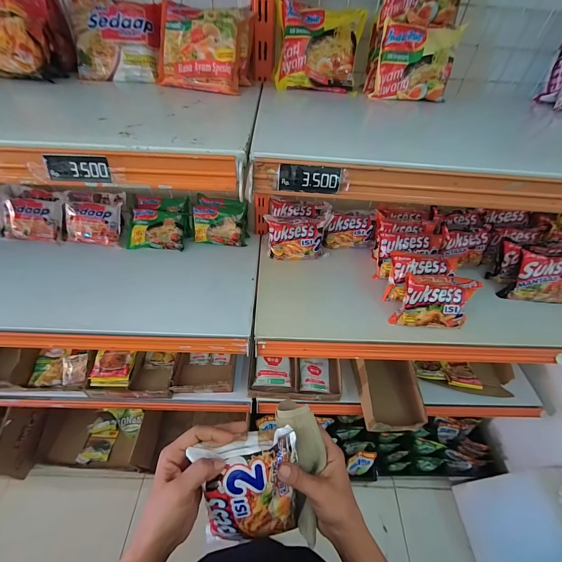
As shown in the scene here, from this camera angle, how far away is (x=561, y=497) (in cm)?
77.0

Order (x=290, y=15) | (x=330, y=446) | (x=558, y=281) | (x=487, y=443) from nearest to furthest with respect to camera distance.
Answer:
(x=330, y=446) < (x=290, y=15) < (x=558, y=281) < (x=487, y=443)

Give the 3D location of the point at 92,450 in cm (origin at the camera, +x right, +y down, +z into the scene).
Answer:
(-74.0, 66.7, 108.4)

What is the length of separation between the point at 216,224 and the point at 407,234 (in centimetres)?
47.3

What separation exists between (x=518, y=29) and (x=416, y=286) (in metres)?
0.526

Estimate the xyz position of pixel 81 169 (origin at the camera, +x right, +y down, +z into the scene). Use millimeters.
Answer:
(-207, -115, 286)

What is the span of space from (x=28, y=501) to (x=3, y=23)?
5.444 ft

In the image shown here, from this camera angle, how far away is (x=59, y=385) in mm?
821

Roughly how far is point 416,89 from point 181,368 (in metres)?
0.887

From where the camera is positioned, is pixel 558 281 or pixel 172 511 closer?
pixel 172 511

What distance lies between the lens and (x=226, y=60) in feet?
1.387

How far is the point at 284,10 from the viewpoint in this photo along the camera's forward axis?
435 mm

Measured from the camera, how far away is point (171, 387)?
77.7 centimetres

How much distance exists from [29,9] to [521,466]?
5.713ft

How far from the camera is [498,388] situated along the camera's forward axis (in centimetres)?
88.4

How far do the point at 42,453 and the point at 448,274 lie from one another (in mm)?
1521

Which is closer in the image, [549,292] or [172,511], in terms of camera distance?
[172,511]

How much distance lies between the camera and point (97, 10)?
0.436 m

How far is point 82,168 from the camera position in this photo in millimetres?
286

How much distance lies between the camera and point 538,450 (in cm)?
94.5

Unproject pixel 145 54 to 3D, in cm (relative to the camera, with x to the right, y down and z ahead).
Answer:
(-22.4, -37.2, 45.5)

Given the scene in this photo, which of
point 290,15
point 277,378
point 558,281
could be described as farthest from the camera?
point 277,378
